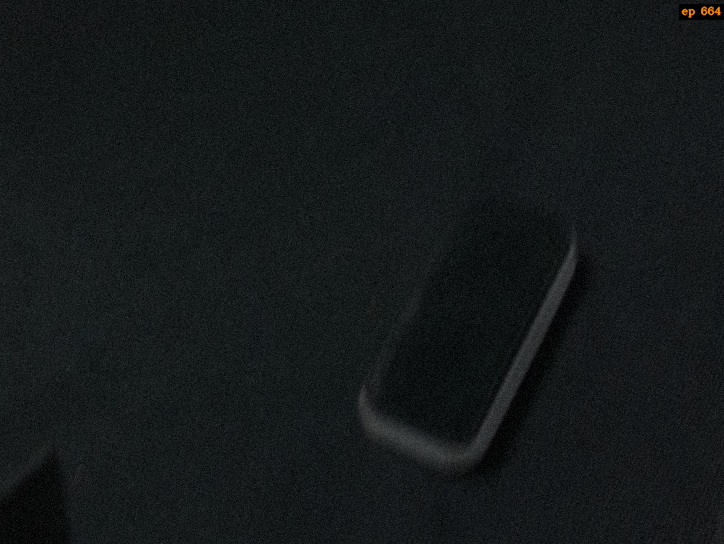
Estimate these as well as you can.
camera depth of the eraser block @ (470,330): 29.2 cm
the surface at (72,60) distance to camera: 45.5 cm
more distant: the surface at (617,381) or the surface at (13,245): the surface at (13,245)
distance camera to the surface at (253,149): 38.5 cm
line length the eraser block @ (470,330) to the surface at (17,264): 24.9 cm
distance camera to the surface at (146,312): 34.2 cm
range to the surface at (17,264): 37.2 cm
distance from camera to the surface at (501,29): 39.6 cm
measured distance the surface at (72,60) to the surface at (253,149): 16.6 cm
